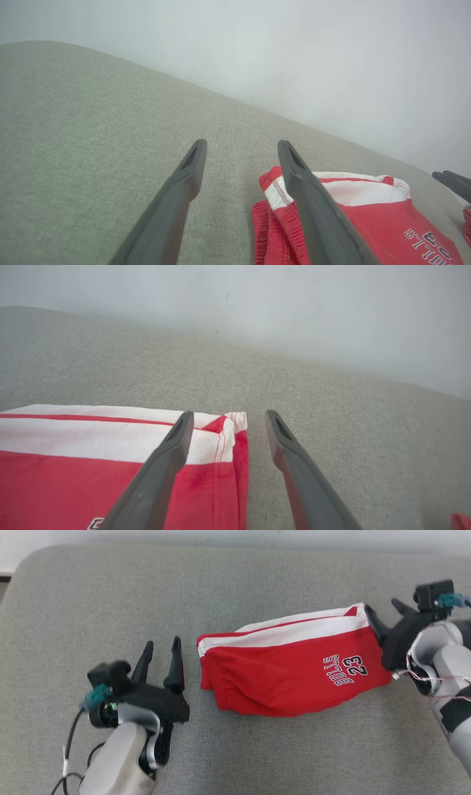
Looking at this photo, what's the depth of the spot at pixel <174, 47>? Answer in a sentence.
The spot at pixel <174, 47> is at a depth of 0.460 m.
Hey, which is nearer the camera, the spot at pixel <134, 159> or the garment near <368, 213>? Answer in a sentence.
Of the spot at pixel <134, 159> and the garment near <368, 213>, the camera is closer to the spot at pixel <134, 159>.
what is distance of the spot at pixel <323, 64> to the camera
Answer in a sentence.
By my estimate, the spot at pixel <323, 64> is 0.475 m from the camera.
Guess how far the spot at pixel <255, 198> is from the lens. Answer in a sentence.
The spot at pixel <255, 198> has a depth from the camera of 0.197 m.
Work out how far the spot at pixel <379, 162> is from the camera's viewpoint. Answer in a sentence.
The depth at the spot at pixel <379, 162> is 0.390 m.
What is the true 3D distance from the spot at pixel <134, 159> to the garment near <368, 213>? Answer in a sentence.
The actual distance between the spot at pixel <134, 159> and the garment near <368, 213> is close to 0.308 m.
